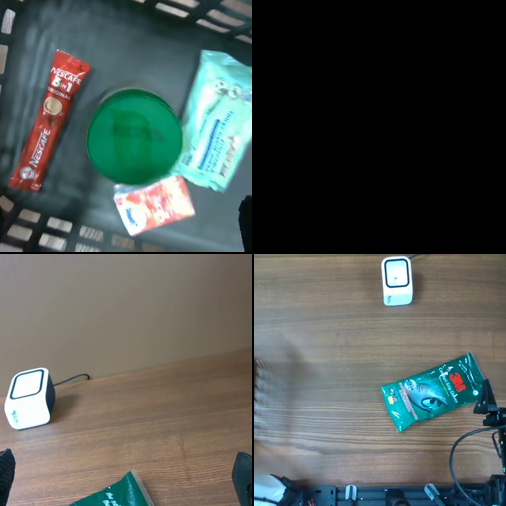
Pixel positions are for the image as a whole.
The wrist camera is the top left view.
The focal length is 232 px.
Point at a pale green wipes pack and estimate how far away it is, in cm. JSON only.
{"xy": [223, 127], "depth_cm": 22.8}
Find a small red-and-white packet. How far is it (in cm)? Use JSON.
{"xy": [153, 205], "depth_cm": 25.2}
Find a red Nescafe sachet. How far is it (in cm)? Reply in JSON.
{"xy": [48, 117], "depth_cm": 23.9}
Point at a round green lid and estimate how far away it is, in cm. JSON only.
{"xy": [134, 135], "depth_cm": 16.6}
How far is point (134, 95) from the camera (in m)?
0.159
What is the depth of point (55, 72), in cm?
23.0
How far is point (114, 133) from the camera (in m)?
0.166
